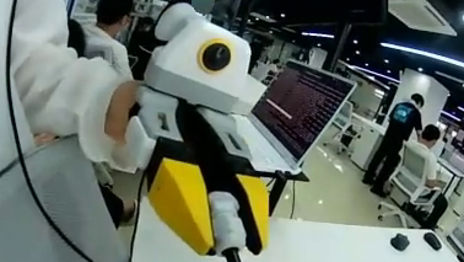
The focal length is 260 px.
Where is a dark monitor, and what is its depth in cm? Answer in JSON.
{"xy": [301, 102], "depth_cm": 64.9}
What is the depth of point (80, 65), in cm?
23.1
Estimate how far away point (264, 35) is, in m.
4.625
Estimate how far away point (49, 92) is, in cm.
21.7
